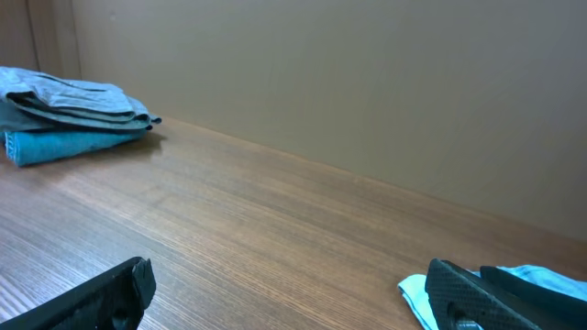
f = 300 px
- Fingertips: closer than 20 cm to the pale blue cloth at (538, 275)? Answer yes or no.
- no
